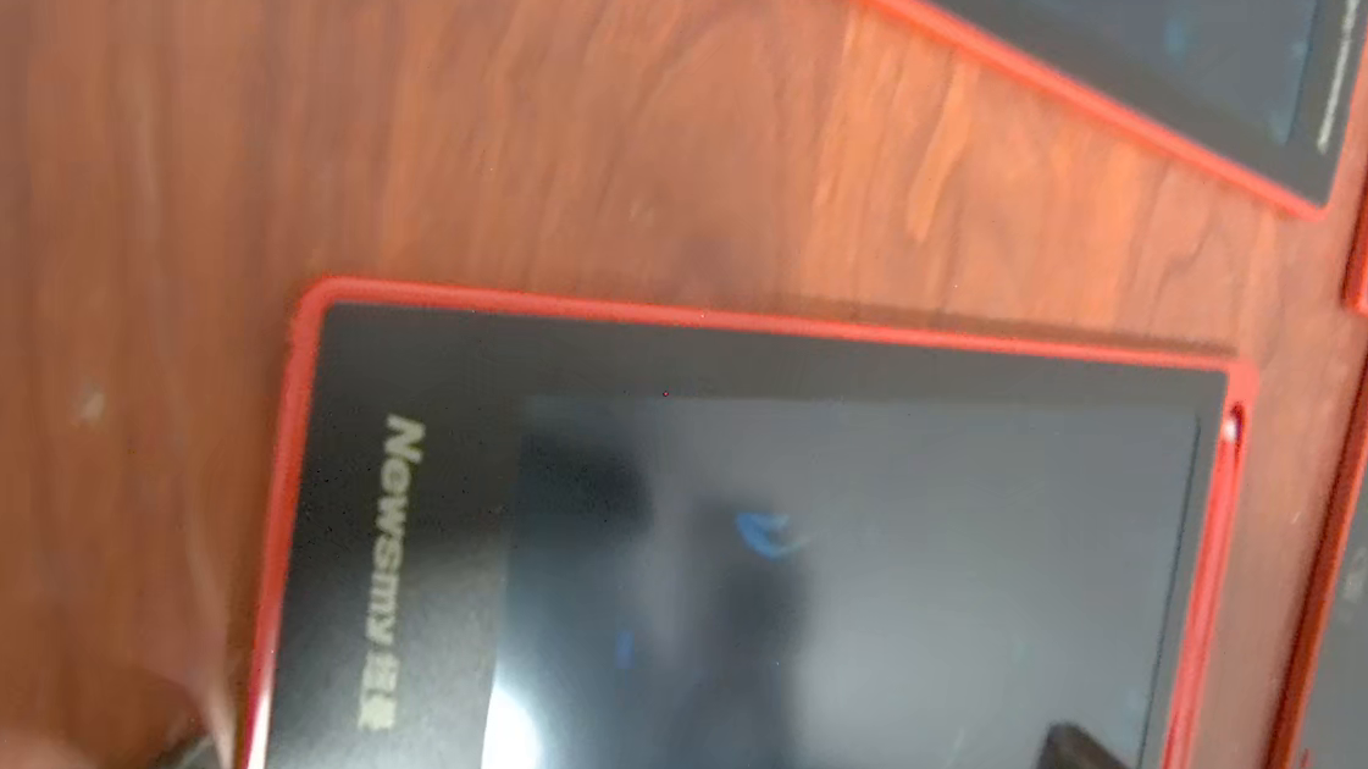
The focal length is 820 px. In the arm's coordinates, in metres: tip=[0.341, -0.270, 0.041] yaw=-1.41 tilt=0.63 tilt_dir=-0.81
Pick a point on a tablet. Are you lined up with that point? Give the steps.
Tablet: pixel (707, 586)
Where the gripper would land if lowered vertically: (564, 665)
Offset right in the image ≈ 0.024 m
Offset up in the image ≈ 0.004 m
Image right, in the arm's axes = (cos(yaw), sin(yaw)) = (cos(-1.41), sin(-1.41)) = (0.160, -0.987)
Image up, in the arm's axes = (-sin(yaw), cos(yaw)) = (0.987, 0.160)
Move = offset right * image right + offset up * image up = 0.024 * (0.160, -0.987) + 0.004 * (0.987, 0.160) = (0.008, -0.023) m
Target = tip + move = (0.341, -0.270) + (0.008, -0.023) = (0.349, -0.293) m
Length of the move = sqrt(0.008^2 + (-0.023)^2) = 0.024 m
Lined up (within 0.02 m)? 0.024 >= 0.02, so no
